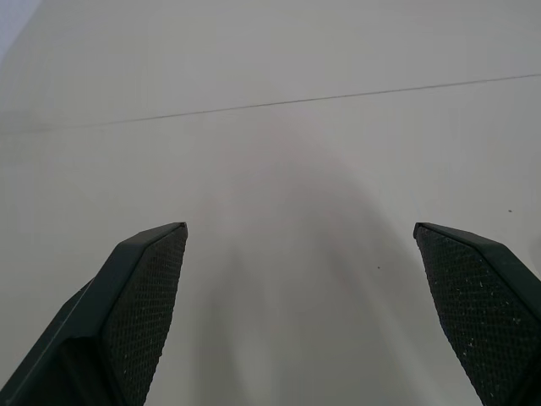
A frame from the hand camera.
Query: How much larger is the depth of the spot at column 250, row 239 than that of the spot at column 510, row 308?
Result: 9.1 centimeters
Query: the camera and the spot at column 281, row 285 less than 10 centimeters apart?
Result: no
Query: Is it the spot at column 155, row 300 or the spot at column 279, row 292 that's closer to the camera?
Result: the spot at column 155, row 300
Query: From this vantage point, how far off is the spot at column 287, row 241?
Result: 15.3 centimeters
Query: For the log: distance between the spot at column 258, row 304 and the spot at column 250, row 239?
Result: 3.1 centimeters
